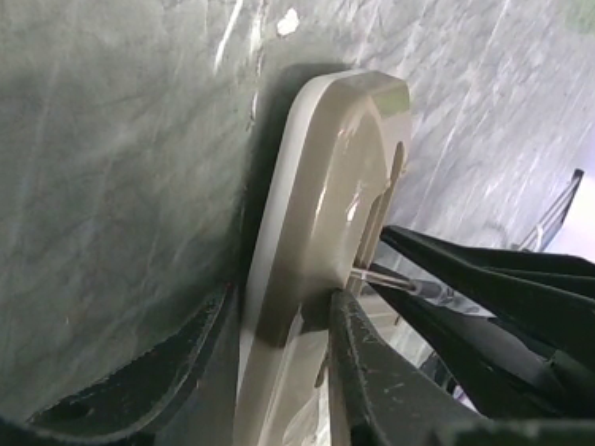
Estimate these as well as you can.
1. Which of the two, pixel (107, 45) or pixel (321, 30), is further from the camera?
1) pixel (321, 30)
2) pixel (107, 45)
1
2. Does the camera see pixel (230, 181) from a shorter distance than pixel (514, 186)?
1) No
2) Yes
2
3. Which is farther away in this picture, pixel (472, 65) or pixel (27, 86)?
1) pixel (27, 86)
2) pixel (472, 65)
2
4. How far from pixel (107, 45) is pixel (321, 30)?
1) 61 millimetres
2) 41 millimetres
1
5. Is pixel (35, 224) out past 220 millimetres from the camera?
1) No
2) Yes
1
